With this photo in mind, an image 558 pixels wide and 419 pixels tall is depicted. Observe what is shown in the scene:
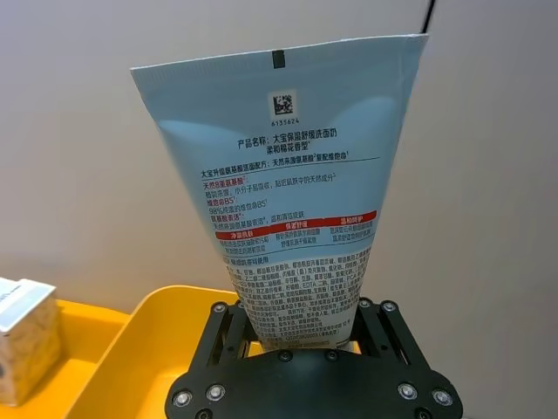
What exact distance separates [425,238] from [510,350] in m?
0.16

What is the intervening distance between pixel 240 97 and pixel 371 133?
3.7cm

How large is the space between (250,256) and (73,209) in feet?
0.92

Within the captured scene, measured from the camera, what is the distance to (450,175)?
0.27 m

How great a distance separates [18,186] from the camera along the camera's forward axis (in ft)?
1.04

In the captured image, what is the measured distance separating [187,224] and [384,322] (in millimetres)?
220

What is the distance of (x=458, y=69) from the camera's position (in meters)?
0.24

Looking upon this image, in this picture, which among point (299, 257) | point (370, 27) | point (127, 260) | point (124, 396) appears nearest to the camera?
point (299, 257)

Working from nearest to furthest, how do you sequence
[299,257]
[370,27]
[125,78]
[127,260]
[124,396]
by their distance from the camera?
[299,257]
[370,27]
[125,78]
[124,396]
[127,260]

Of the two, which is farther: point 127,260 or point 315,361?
point 127,260

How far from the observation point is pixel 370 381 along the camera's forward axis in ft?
0.37

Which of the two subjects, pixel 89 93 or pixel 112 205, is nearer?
pixel 89 93

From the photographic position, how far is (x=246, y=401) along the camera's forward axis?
0.350 ft

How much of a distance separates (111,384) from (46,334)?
0.12m

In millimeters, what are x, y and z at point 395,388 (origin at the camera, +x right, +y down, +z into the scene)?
(37, 58, 109)

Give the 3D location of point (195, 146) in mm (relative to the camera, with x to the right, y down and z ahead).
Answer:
(-23, -17, 95)

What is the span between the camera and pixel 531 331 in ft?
1.07

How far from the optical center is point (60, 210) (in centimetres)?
32.5

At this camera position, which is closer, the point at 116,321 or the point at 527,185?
the point at 527,185

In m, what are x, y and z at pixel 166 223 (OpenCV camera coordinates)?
(-0.106, 0.014, 0.320)

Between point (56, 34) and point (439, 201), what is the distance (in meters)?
0.33

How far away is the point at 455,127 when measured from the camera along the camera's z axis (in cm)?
25.7

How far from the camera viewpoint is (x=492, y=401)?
1.219ft
